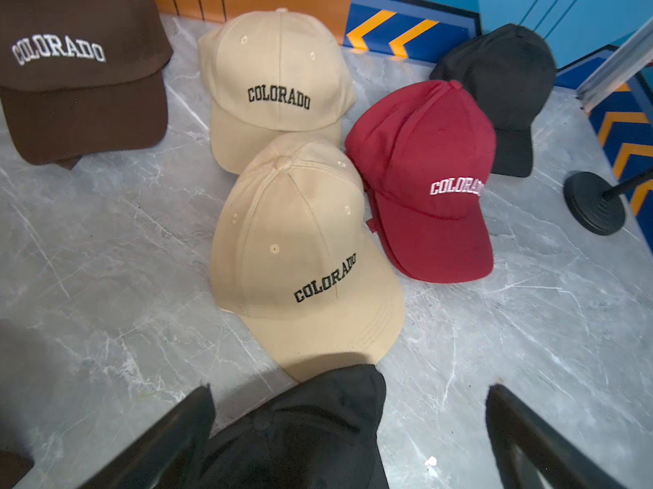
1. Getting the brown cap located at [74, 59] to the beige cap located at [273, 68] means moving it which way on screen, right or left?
right
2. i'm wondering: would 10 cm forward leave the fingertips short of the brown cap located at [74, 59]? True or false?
true
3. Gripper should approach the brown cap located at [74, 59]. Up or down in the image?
up
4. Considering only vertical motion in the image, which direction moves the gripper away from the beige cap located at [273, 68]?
down
